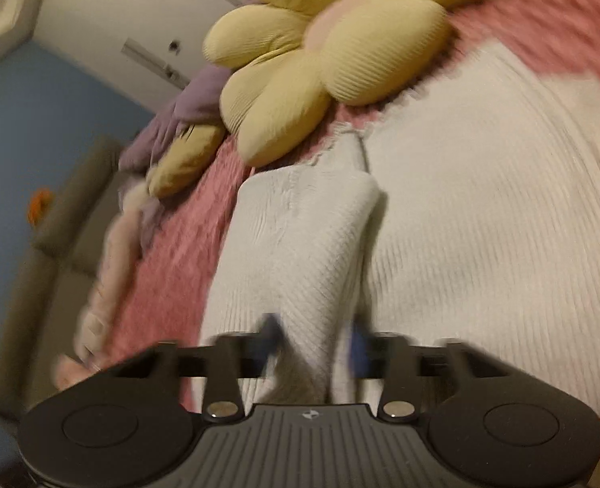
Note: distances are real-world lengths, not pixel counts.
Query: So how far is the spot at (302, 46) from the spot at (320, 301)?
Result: The distance separating the spot at (302, 46) and the spot at (320, 301) is roughly 0.467 meters.
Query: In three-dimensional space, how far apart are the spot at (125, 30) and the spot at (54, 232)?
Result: The actual distance between the spot at (125, 30) and the spot at (54, 232) is close to 1.547 meters.
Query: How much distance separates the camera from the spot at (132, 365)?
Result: The camera is separated from the spot at (132, 365) by 0.071 meters.
